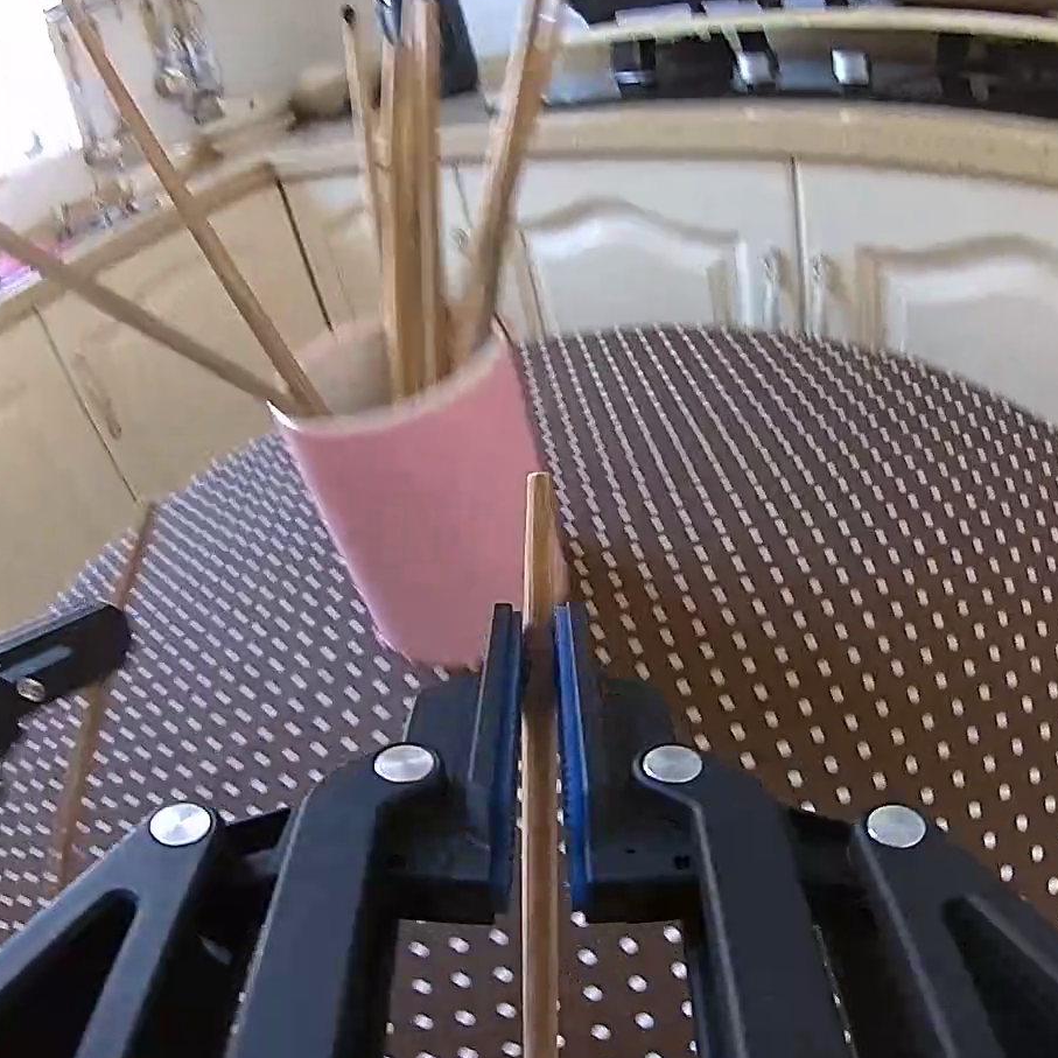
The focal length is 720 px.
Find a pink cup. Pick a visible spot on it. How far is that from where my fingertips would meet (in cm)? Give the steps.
Where the fingertips would meet: pixel (545, 642), depth ~ 12.9 cm
Pink cup: pixel (419, 485), depth ~ 21.6 cm
Ahead = object depth - fingertip depth = 21.6 - 12.9 = 8.7 cm
Right of the fingertips ~ -3.7 cm
Down from the fingertips ~ -2.4 cm
Straight-line distance = sqrt(ahead**2 + right**2 + down**2) = sqrt(8.7**2 + (-3.7)**2 + (-2.4)**2) = 9.8 cm
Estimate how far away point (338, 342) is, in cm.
26.2
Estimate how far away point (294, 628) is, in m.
0.295
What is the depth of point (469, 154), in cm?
77.4
